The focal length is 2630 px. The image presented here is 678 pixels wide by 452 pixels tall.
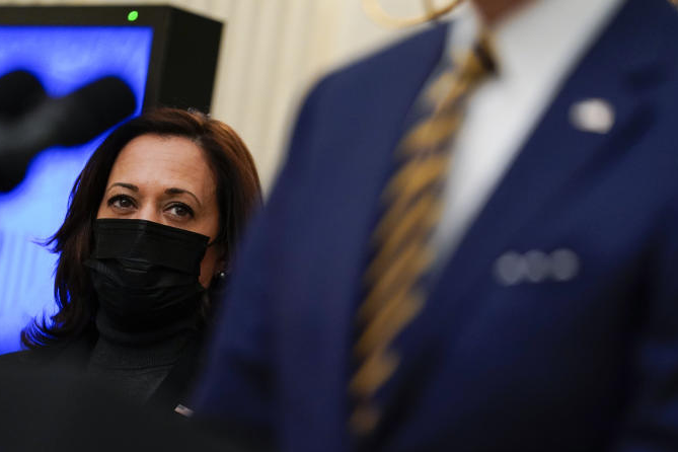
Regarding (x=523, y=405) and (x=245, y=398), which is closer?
(x=523, y=405)

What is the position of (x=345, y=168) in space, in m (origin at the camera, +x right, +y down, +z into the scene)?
(0.00, -0.04, 2.06)

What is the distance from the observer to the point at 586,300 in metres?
1.75

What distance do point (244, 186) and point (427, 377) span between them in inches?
178

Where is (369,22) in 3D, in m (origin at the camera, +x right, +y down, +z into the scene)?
(0.11, -0.72, 9.37)

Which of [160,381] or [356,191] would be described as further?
[160,381]

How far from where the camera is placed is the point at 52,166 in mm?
6509

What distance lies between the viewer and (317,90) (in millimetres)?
2316

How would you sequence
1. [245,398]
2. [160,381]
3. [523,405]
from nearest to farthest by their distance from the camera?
[523,405] → [245,398] → [160,381]

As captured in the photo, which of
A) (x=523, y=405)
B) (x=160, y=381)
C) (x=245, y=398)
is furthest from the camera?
(x=160, y=381)

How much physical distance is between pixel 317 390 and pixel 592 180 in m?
0.26

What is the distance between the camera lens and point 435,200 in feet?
6.29

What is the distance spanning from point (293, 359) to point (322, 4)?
25.9 feet

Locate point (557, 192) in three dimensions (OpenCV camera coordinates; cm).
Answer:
(15, -2, 182)

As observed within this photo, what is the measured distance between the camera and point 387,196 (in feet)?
6.51

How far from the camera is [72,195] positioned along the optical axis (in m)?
6.38

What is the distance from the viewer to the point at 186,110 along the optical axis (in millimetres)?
6376

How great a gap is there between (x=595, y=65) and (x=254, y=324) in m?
0.39

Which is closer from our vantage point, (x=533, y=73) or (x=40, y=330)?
(x=533, y=73)

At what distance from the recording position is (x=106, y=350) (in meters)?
6.18

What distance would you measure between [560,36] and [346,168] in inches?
8.1

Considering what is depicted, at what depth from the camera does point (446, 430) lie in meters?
1.79

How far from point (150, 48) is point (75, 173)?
42 cm
